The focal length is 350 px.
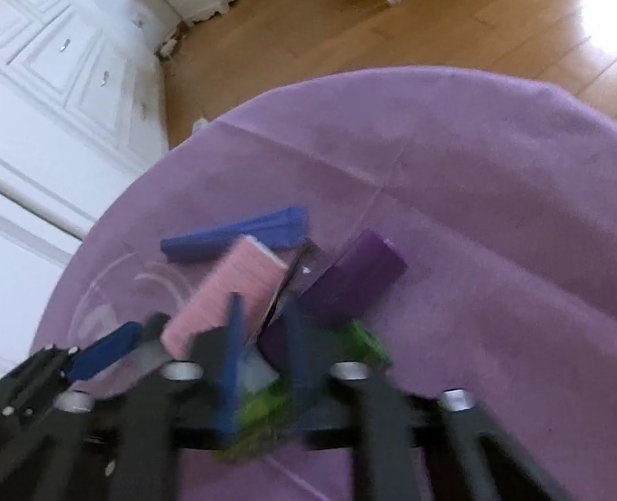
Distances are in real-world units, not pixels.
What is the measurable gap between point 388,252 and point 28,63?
3.808 feet

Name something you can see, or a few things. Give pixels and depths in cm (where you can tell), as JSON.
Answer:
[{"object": "purple box", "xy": [358, 280], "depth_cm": 14.9}, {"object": "pink roll", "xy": [223, 294]}]

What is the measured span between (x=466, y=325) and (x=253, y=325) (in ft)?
0.317

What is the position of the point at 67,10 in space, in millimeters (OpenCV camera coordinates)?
(-1099, -1128, 1047)

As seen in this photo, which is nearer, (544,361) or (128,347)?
(544,361)

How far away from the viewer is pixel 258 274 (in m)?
0.152

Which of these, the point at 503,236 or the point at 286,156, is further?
the point at 286,156

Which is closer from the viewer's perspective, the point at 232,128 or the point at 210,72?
the point at 232,128

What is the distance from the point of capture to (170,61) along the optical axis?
1987 millimetres

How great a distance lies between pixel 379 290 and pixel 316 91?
156 mm

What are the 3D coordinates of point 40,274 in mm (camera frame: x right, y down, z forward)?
(-500, 57, 515)

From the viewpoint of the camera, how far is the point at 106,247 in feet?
0.957

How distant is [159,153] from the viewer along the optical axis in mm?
1283

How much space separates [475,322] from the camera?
144 millimetres

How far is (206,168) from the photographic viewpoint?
263 millimetres

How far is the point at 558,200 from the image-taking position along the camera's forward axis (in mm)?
135

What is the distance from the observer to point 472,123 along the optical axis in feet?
0.554

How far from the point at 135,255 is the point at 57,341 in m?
0.130
